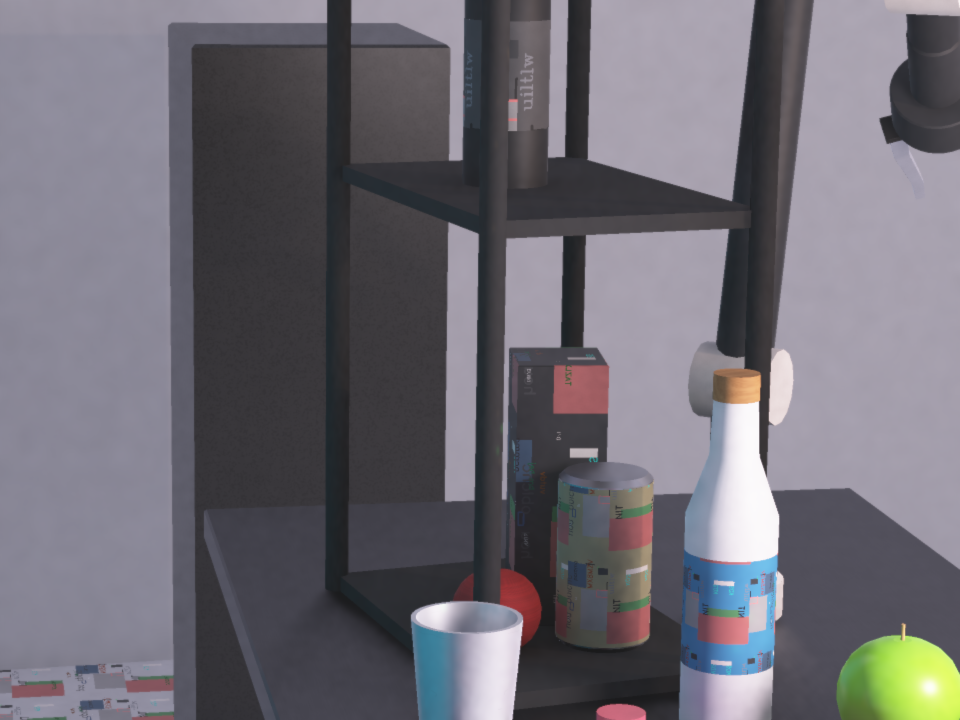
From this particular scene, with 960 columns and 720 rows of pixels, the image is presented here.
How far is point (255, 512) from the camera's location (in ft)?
7.214

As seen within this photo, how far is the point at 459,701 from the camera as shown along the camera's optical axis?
1.489m

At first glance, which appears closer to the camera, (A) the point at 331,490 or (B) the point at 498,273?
(B) the point at 498,273

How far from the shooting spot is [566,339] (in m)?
2.005

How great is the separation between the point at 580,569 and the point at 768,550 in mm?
175

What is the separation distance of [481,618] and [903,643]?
273 millimetres

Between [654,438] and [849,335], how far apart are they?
0.378 meters

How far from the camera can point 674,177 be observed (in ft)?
13.903

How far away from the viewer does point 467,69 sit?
1793 mm

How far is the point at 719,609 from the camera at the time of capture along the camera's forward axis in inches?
64.88

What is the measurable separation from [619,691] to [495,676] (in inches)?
10.23

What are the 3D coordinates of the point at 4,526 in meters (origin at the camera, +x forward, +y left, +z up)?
(4.072, 0.747, -0.262)

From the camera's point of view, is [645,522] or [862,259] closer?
[645,522]

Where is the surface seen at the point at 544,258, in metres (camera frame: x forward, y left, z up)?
(4.209, -0.105, 0.165)

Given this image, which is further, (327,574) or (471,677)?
(327,574)

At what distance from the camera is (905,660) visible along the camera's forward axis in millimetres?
1595

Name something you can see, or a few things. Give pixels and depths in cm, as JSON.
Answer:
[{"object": "bottle", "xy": [730, 566], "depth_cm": 164.1}]

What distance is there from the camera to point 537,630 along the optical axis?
184.0 centimetres
